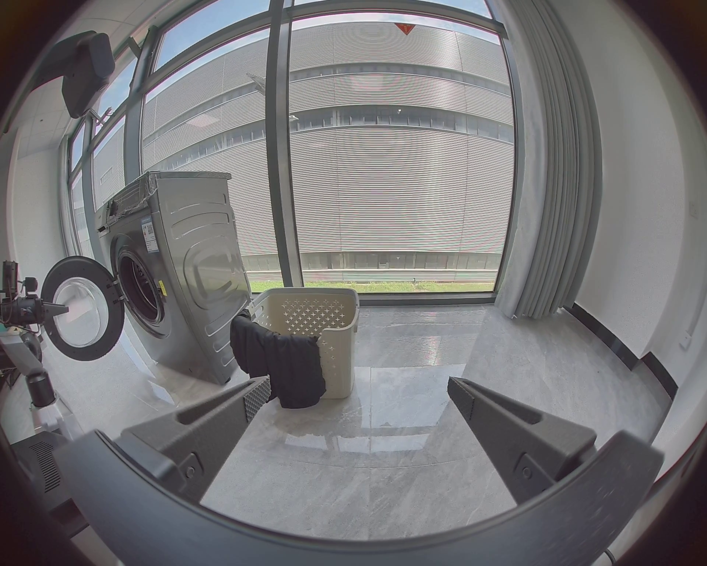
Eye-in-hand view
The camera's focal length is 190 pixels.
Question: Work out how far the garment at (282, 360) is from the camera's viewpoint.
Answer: About 505 millimetres

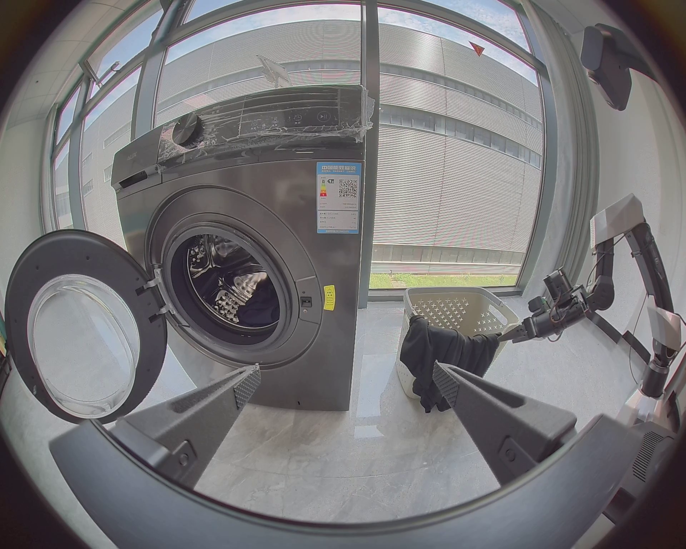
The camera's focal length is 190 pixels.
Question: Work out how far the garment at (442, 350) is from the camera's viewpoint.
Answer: About 415 millimetres

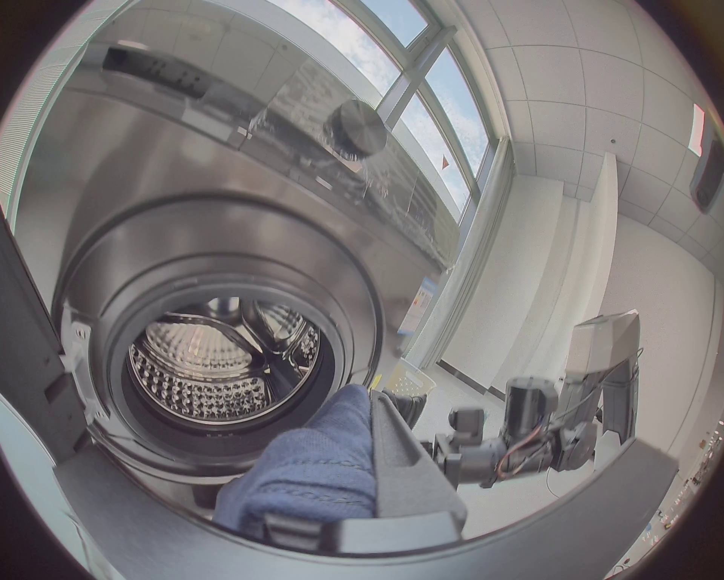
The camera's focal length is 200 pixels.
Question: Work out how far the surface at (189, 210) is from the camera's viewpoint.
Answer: About 112 millimetres

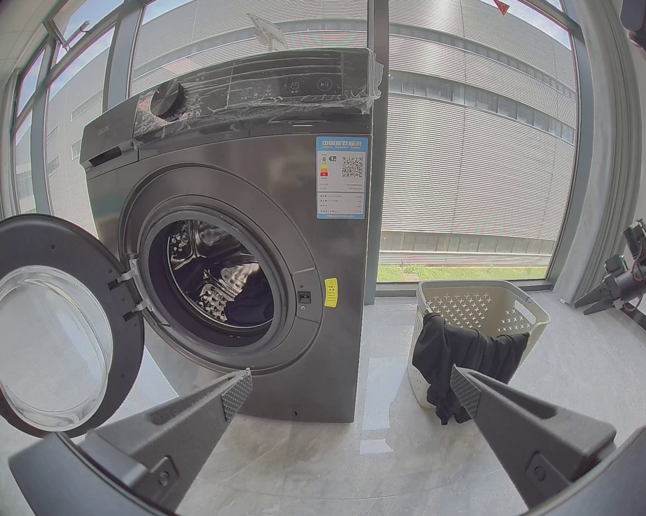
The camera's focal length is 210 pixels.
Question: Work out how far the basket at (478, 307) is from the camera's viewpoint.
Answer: About 625 millimetres

